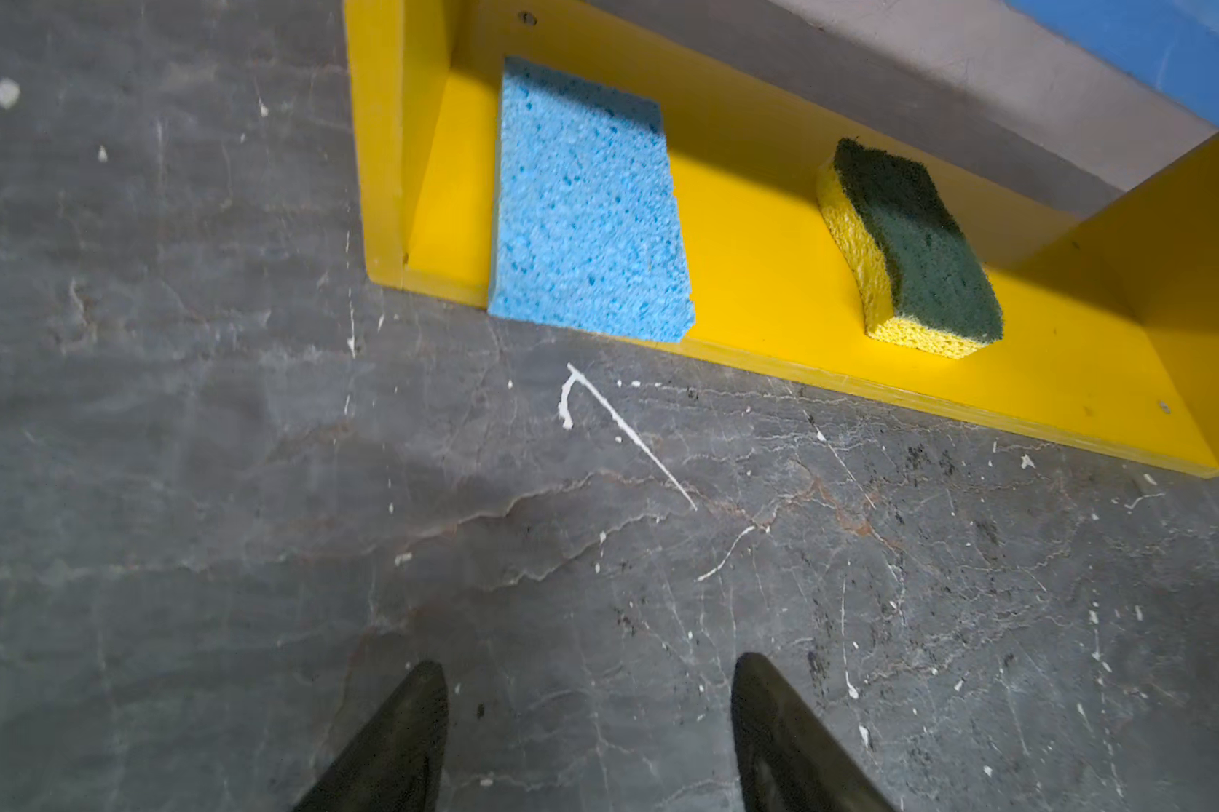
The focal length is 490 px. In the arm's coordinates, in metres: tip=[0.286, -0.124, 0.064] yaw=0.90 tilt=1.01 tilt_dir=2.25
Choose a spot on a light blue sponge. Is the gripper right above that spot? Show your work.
Light blue sponge: at (588, 238)
Spot straight below the gripper: (522, 701)
Error right in the picture ≈ 0.009 m
Error up in the picture ≈ 0.142 m
Picture right, in the arm's axes = (cos(yaw), sin(yaw)) = (cos(0.90), sin(0.90)) = (0.622, 0.783)
Picture up, in the arm's axes = (-sin(yaw), cos(yaw)) = (-0.783, 0.622)
Move = error right · picture right + error up · picture up = 0.009 · (0.622, 0.783) + 0.142 · (-0.783, 0.622) = (-0.106, 0.095) m
Target = tip + move = (0.286, -0.124) + (-0.106, 0.095) = (0.180, -0.029) m
Distance to move = √((-0.106)² + 0.095²) = 0.142 m
Lined up (within 0.02 m)? 0.142 ≥ 0.02, so no
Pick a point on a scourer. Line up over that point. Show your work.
Scourer: at (923, 286)
Spot straight below the gripper: (522, 701)
Error right in the picture ≈ 0.171 m
Error up in the picture ≈ 0.159 m
Picture right, in the arm's axes = (cos(yaw), sin(yaw)) = (cos(0.90), sin(0.90)) = (0.622, 0.783)
Picture up, in the arm's axes = (-sin(yaw), cos(yaw)) = (-0.783, 0.622)
Move = error right · picture right + error up · picture up = 0.171 · (0.622, 0.783) + 0.159 · (-0.783, 0.622) = (-0.018, 0.233) m
Target = tip + move = (0.286, -0.124) + (-0.018, 0.233) = (0.268, 0.109) m
Distance to move = √((-0.018)² + 0.233²) = 0.234 m
Already lined up (within 0.02 m)? 0.234 ≥ 0.02, so no
